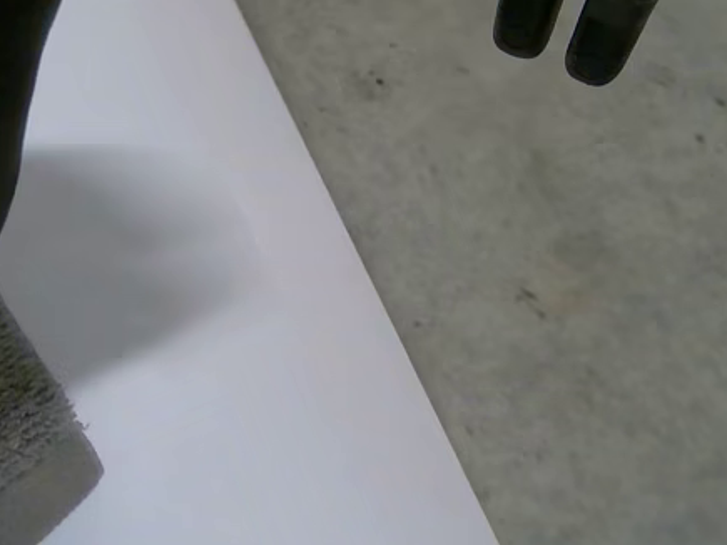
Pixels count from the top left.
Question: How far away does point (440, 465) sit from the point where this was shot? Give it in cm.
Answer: 50.3 centimeters.

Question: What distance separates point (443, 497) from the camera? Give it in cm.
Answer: 48.6 centimeters.

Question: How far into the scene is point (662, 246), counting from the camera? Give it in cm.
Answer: 48.2 centimeters.

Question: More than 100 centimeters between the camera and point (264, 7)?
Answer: No.

